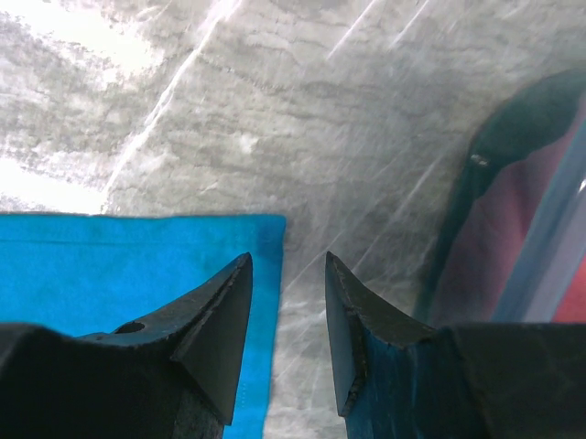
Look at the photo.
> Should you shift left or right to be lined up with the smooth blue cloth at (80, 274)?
Left.
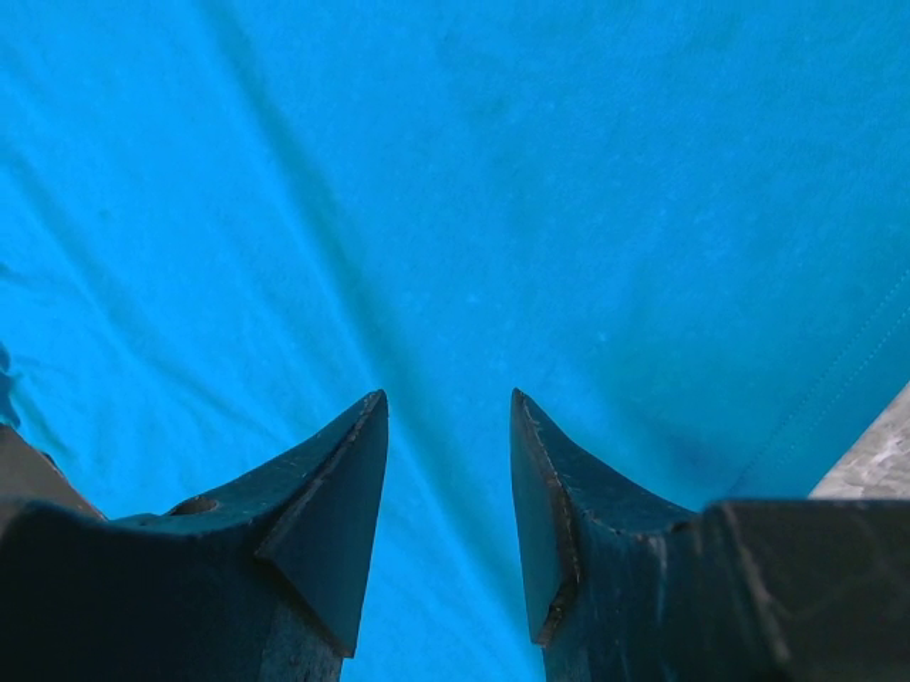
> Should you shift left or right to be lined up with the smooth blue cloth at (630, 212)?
Right.
